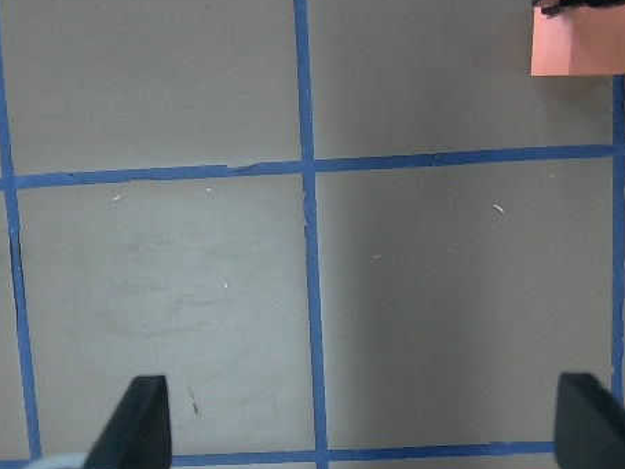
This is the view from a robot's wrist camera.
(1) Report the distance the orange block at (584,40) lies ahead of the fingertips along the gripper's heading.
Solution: 30.0 cm
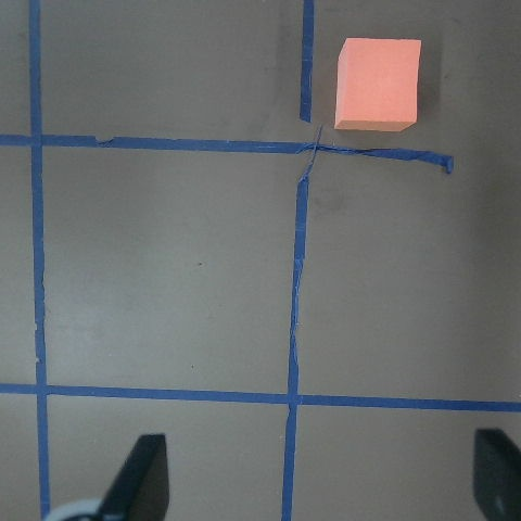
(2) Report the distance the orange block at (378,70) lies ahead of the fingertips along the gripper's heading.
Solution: 24.9 cm
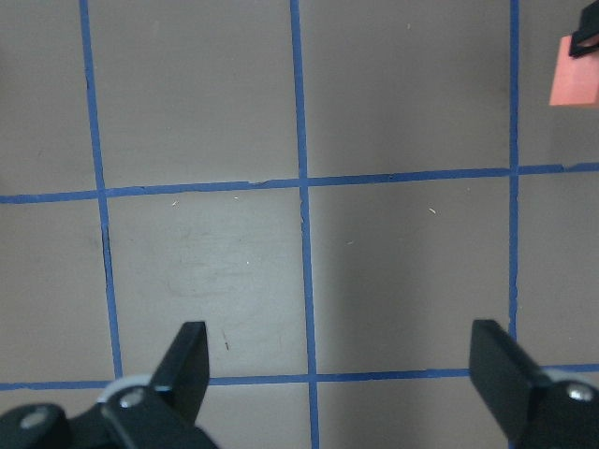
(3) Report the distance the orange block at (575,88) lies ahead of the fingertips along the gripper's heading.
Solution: 23.6 cm
